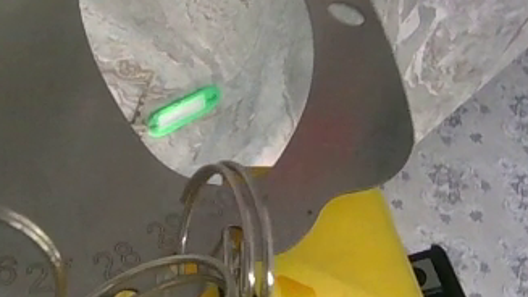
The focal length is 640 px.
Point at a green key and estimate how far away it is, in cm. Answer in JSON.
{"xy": [181, 112], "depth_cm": 36.7}
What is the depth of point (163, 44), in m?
0.317
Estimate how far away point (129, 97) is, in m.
0.334
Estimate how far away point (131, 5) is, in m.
0.285
